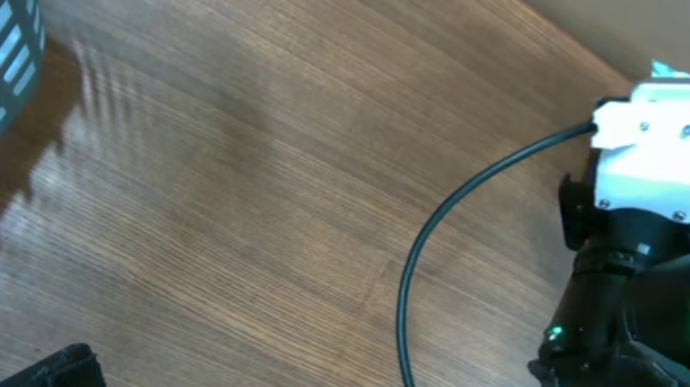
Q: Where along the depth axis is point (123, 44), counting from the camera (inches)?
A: I'd estimate 14.3 inches.
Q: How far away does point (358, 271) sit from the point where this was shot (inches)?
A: Estimated at 15.1 inches.
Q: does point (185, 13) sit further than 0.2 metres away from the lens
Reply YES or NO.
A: YES
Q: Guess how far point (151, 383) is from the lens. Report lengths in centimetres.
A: Around 33.1 centimetres.
